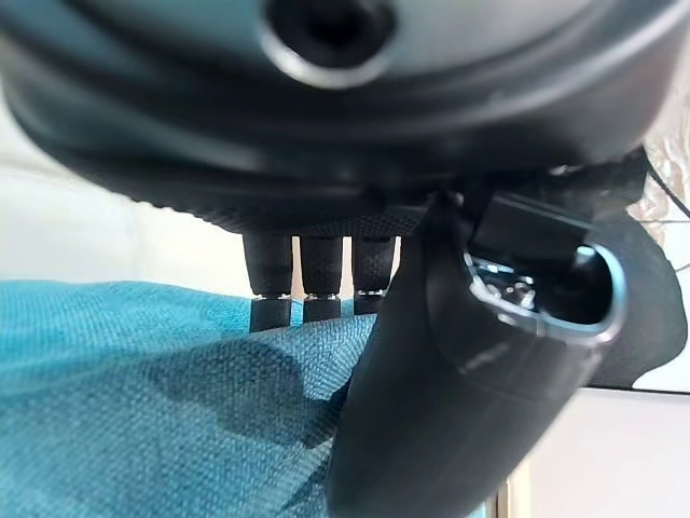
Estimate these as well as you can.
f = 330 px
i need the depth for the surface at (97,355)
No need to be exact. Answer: 97 mm
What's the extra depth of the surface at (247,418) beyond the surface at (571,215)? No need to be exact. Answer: 31 mm
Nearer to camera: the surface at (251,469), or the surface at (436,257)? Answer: the surface at (436,257)
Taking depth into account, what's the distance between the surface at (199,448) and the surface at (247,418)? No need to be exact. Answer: 14 mm
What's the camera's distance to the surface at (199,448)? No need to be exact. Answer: 90 mm
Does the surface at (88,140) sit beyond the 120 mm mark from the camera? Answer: nope
